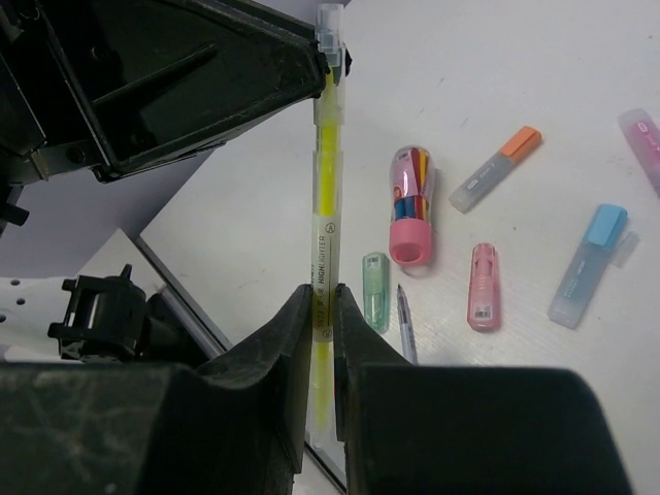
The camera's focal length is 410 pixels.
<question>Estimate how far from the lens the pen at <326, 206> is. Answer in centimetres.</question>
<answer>13.1</answer>
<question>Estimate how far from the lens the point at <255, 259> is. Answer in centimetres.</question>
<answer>52.3</answer>
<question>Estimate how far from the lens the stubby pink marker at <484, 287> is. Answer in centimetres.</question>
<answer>36.7</answer>
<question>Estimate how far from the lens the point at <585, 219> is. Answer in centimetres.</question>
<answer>37.0</answer>
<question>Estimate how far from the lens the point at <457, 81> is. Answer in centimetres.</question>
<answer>52.2</answer>
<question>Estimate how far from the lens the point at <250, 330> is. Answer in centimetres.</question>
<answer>47.2</answer>
